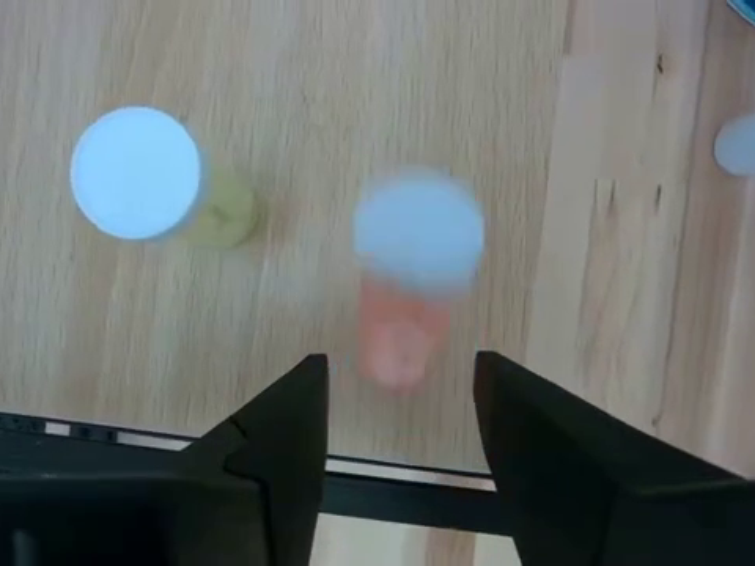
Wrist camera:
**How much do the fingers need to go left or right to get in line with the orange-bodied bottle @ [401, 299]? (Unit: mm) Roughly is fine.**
5 mm to the right

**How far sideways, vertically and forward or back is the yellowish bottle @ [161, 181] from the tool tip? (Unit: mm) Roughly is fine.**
48 mm to the left, 41 mm up and 4 mm forward

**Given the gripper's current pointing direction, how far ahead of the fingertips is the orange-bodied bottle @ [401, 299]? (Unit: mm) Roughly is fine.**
52 mm

